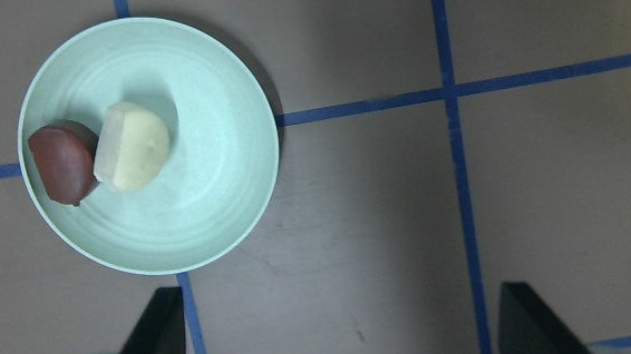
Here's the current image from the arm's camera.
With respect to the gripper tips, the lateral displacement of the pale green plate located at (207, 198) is 8.7 cm left.
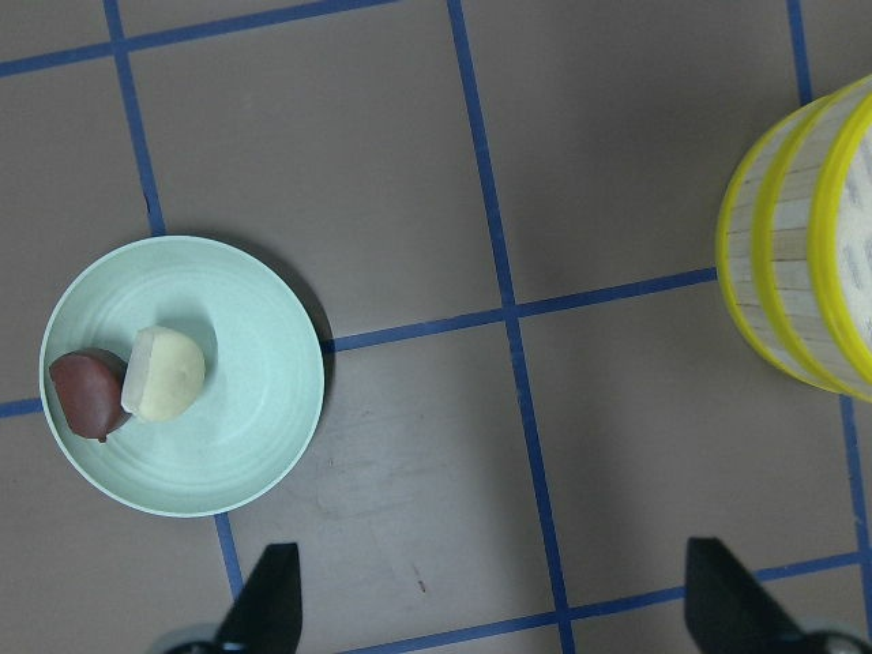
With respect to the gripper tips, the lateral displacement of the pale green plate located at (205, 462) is 18.9 cm left.
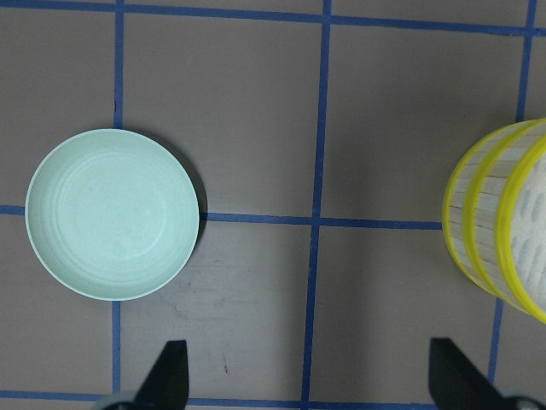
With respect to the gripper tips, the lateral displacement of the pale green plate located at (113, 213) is 21.1 cm left.
